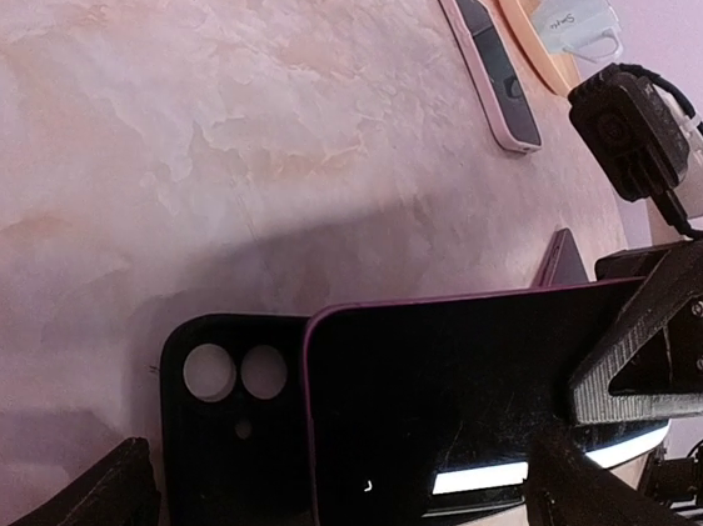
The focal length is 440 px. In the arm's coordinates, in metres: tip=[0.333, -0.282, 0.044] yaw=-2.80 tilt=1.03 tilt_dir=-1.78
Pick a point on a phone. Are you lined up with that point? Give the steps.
Phone: at (500, 91)
Where the gripper would land if lowered vertically: (298, 458)
Error right in the picture ≈ 0.184 m
Error up in the picture ≈ 0.226 m
Picture right, in the arm's axes = (cos(yaw), sin(yaw)) = (cos(-2.80), sin(-2.80)) = (-0.942, -0.335)
Picture up, in the arm's axes = (-sin(yaw), cos(yaw)) = (0.335, -0.942)
Move = error right × picture right + error up × picture up = 0.184 × (-0.942, -0.335) + 0.226 × (0.335, -0.942) = (-0.098, -0.275) m
Goal = tip + move = (0.333, -0.282) + (-0.098, -0.275) = (0.235, -0.557) m
Length of the move = √((-0.098)² + (-0.275)²) = 0.292 m
Lined up (within 0.02 m)? 0.292 ≥ 0.02, so no
